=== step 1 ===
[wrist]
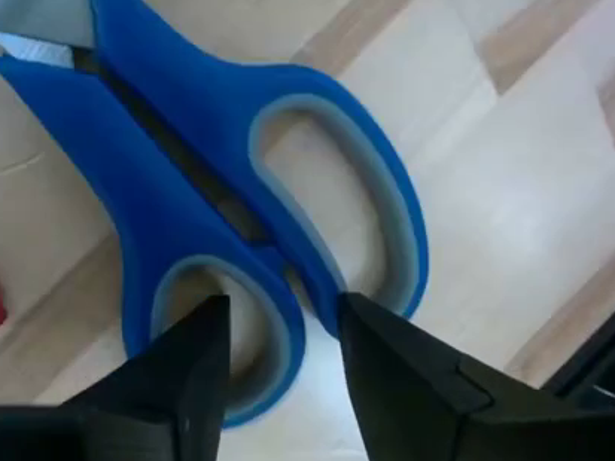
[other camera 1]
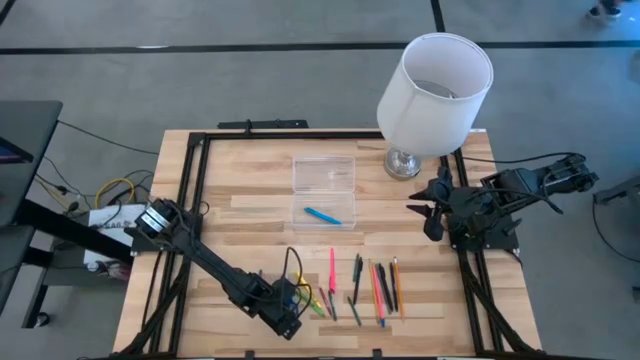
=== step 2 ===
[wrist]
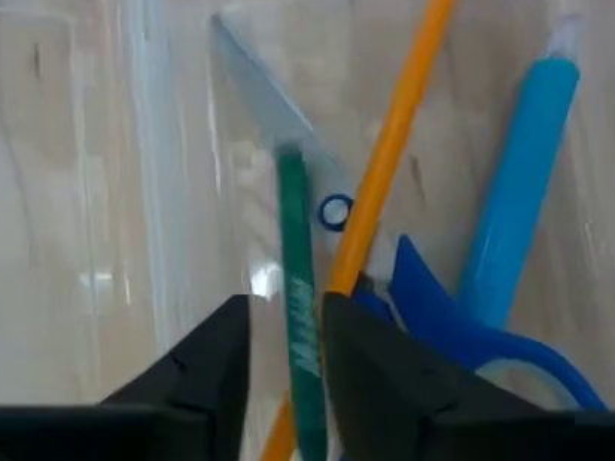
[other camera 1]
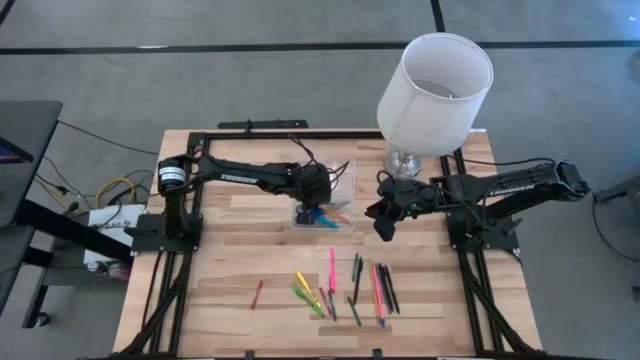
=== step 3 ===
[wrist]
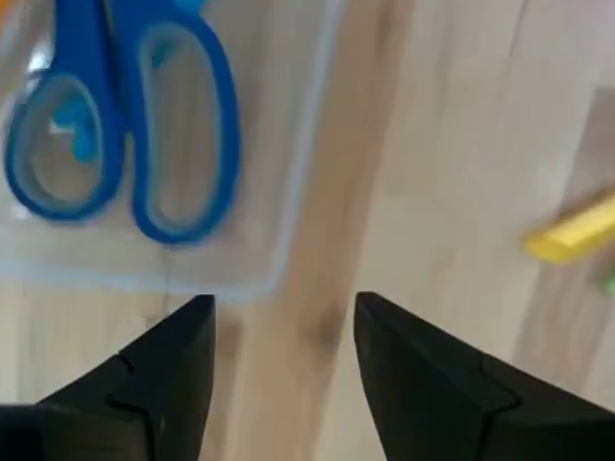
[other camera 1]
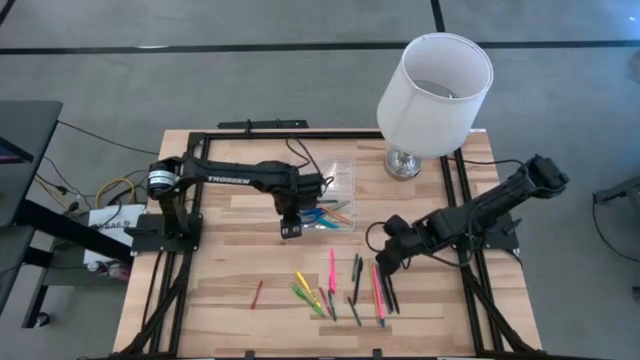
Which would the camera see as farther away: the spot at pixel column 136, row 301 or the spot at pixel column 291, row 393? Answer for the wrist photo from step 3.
spot at pixel column 291, row 393
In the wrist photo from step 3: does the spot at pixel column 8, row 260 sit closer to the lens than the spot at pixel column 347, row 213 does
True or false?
True.
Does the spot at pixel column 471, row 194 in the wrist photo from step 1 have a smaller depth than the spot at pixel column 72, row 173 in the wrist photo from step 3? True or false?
True.
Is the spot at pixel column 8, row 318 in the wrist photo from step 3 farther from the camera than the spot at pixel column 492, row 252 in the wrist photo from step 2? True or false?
True.
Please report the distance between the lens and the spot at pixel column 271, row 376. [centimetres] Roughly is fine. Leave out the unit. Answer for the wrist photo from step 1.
11
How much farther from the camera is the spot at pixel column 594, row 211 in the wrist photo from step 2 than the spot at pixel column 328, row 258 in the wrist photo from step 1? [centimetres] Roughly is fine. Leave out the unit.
5
